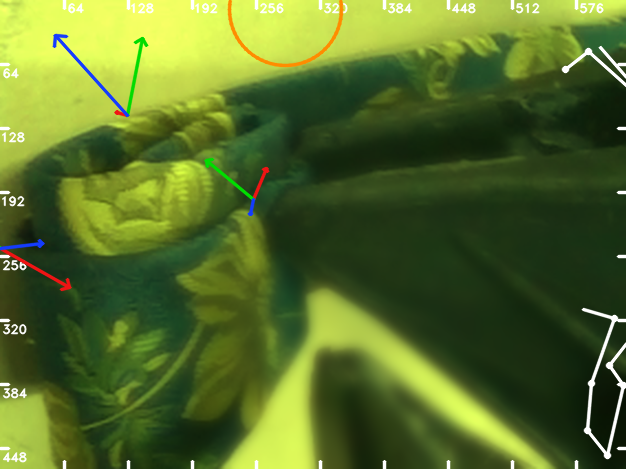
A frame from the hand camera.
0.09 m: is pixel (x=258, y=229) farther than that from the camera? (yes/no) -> Yes.
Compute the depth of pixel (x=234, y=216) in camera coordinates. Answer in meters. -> About 0.156 m.
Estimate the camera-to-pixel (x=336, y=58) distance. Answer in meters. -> About 0.223 m.
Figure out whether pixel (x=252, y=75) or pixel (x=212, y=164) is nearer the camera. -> Pixel (x=212, y=164).
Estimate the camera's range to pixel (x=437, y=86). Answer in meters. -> About 0.234 m.
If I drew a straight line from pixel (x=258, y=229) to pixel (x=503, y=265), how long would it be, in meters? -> About 0.044 m.
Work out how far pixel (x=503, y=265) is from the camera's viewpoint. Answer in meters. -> About 0.172 m.
